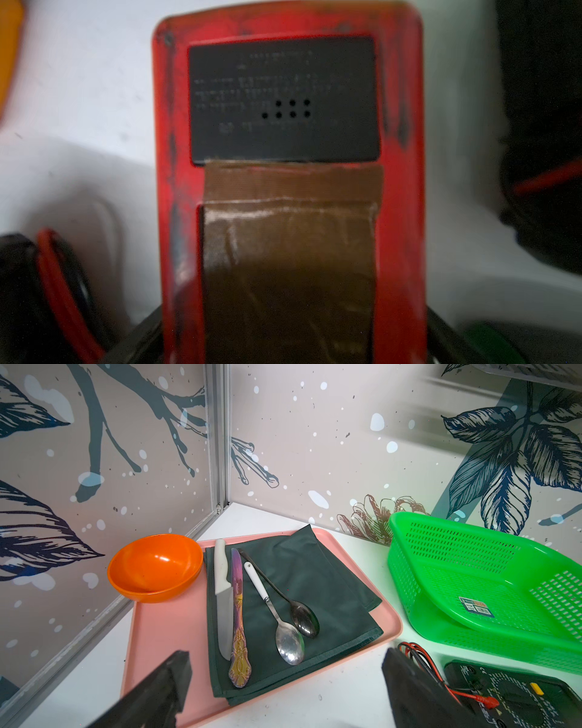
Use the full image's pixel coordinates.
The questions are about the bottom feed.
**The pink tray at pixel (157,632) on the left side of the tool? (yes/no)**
yes

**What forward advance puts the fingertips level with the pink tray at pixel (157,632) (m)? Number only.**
0.12

